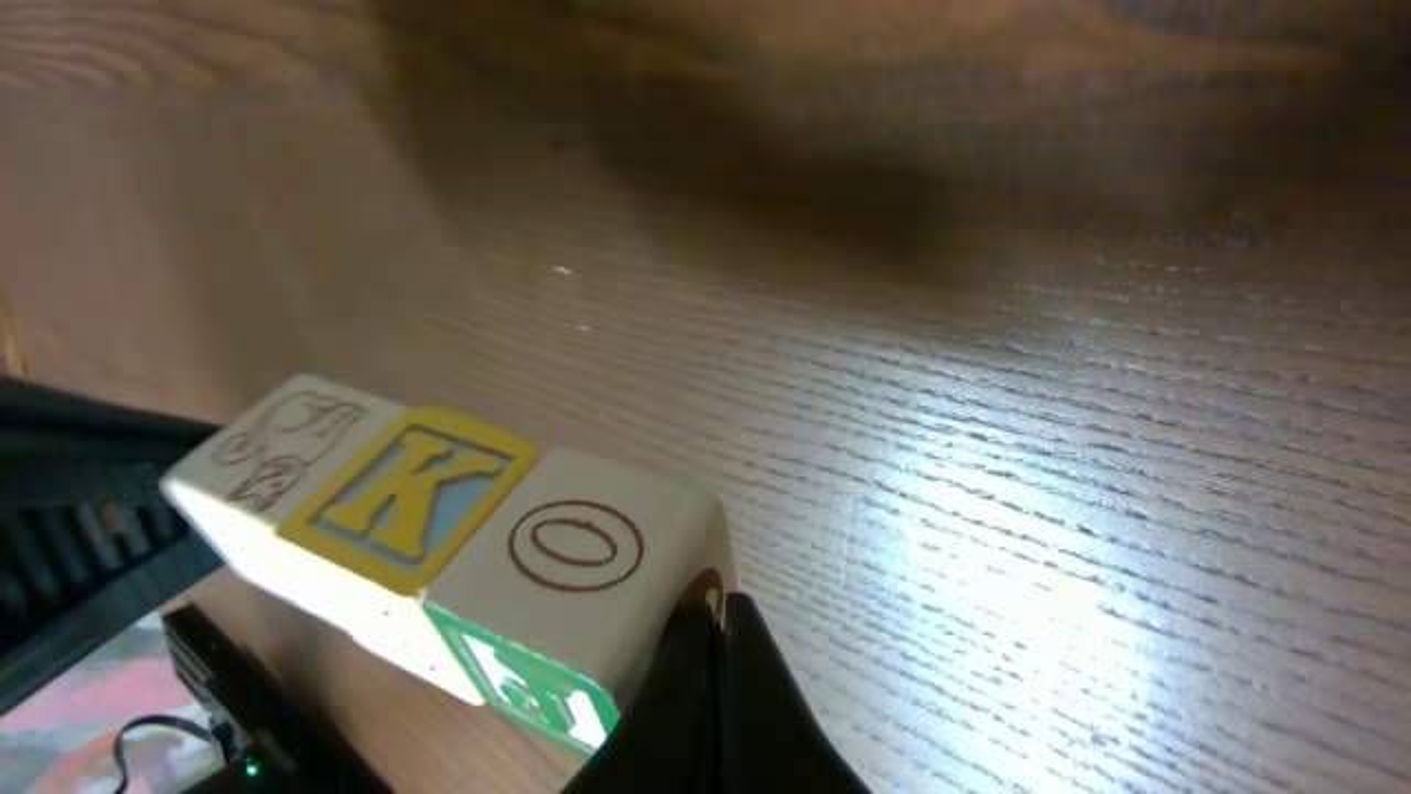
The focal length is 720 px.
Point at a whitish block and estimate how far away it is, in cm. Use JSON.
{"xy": [565, 581], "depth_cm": 9.2}
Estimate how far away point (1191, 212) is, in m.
0.114
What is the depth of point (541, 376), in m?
0.224
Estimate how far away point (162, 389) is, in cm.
46.0
